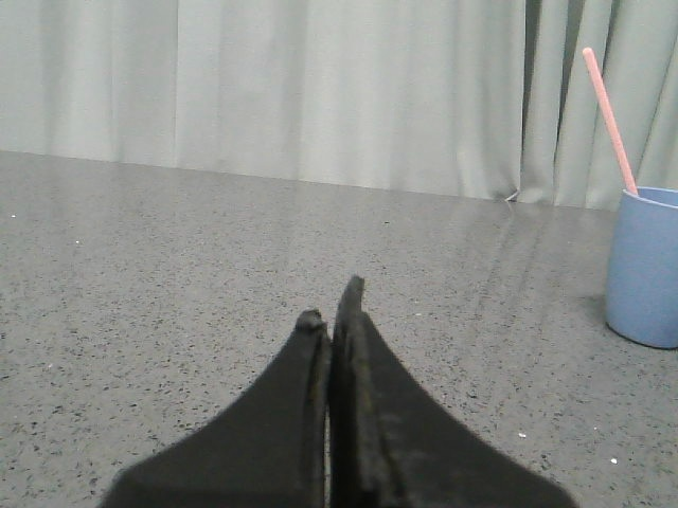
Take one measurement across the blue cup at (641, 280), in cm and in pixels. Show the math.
Actual span ≈ 11.8 cm
Edge pixels: (641, 187), (641, 343)
Span in pixels = 343 - 187 = 156 px
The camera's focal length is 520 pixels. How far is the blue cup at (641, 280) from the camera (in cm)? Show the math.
Depth = focal length * actual span / span in pixels = 520 * 11.8 / 156 = 39.3 cm
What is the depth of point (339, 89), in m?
0.756
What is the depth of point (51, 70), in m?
0.741
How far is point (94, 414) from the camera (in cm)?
25.2
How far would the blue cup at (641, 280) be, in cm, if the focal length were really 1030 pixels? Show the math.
Depth = focal length * actual span / span in pixels = 1030 * 11.8 / 156 = 77.9 cm
